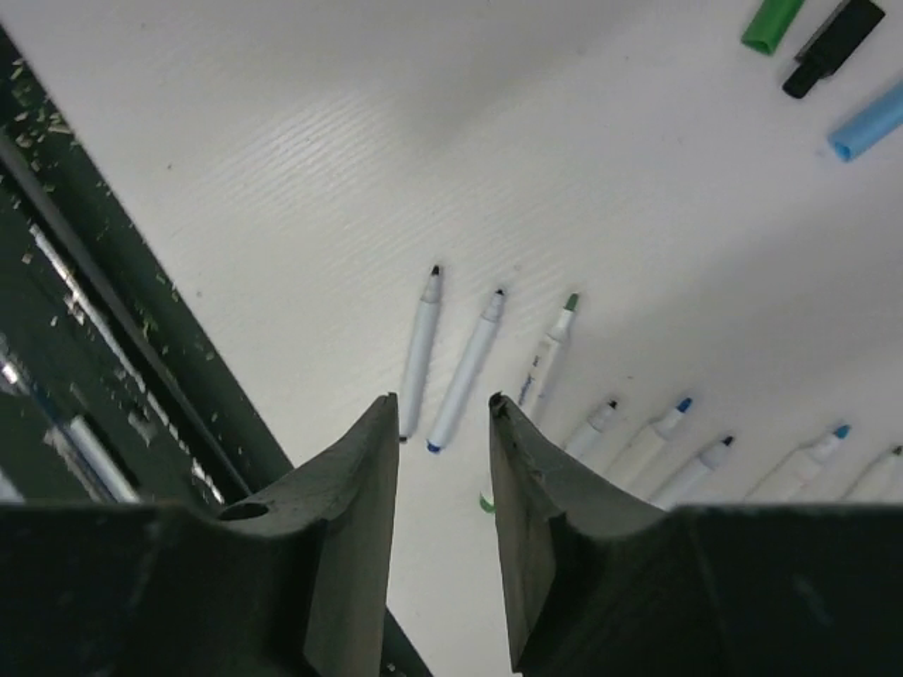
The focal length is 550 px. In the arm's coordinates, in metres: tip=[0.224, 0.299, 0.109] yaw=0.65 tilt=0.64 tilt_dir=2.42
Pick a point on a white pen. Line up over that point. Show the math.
White pen: pixel (487, 325)
Going straight down, the gripper lands at: (477, 319)
Error right in the picture ~ 0.005 m
Error up in the picture ~ -0.002 m
Picture right, in the arm's axes = (cos(yaw), sin(yaw)) = (cos(0.65), sin(0.65)) = (0.796, 0.605)
Picture up, in the arm's axes = (-sin(yaw), cos(yaw)) = (-0.605, 0.796)
Move = error right * picture right + error up * picture up = 0.005 * (0.796, 0.605) + (-0.002) * (-0.605, 0.796) = (0.005, 0.001) m
New position = tip + move = (0.224, 0.299) + (0.005, 0.001) = (0.229, 0.300) m
Length of the move = sqrt(0.005**2 + 0.001**2) = 0.005 m
Lined up to begin with (within 0.02 m)? 0.005 < 0.02, so yes
